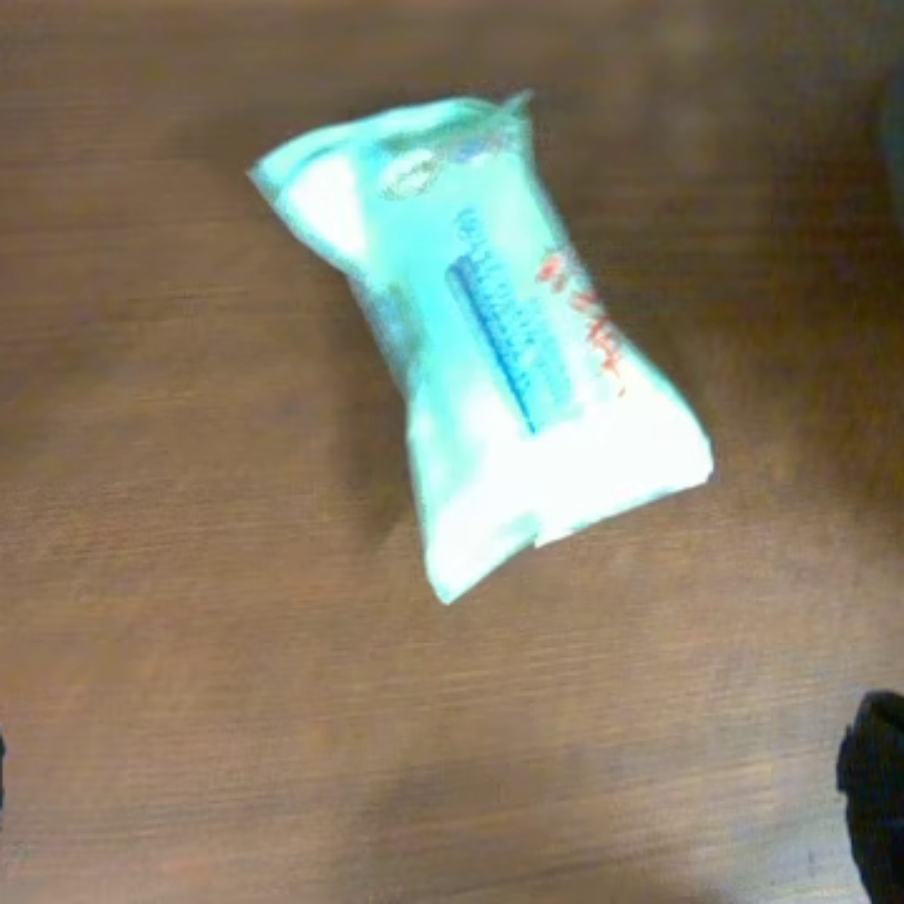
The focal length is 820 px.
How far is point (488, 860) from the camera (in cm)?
21.9
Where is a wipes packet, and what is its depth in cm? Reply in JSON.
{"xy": [553, 430], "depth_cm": 21.1}
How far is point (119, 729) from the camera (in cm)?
21.7
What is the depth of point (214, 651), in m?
0.223
